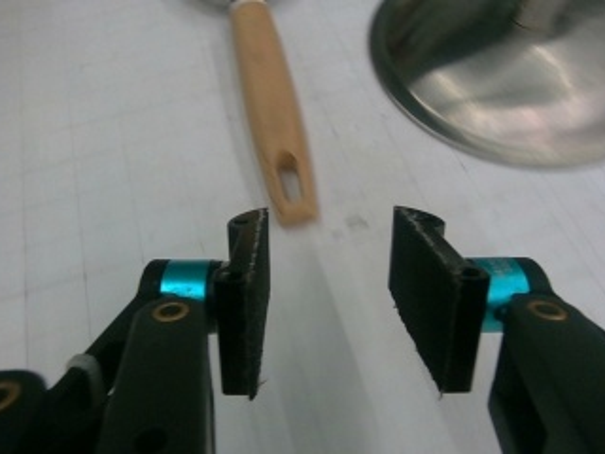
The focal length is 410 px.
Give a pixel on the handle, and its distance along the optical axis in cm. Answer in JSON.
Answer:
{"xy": [292, 184], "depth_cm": 17.8}

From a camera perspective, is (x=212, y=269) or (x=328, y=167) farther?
(x=328, y=167)

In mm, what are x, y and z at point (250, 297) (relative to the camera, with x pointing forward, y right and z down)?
(75, -10, 13)

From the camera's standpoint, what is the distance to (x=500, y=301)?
3.03 inches

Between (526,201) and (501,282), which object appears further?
(526,201)

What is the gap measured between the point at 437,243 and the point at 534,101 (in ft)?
0.498

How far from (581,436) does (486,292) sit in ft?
0.088

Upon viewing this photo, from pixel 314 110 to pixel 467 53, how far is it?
0.083 m

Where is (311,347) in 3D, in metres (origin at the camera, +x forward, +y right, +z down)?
(0.150, 0.003, 0.044)

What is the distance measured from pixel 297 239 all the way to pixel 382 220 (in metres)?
0.036

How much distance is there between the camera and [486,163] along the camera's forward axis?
0.605 feet

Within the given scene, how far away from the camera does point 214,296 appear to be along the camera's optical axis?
0.074 m

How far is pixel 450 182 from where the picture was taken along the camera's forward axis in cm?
18.1

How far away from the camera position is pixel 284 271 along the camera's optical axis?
163 millimetres

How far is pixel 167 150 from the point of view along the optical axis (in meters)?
0.189

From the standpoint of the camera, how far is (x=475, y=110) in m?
0.194

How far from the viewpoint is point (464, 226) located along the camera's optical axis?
0.171 metres

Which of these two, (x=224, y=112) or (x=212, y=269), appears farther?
(x=224, y=112)
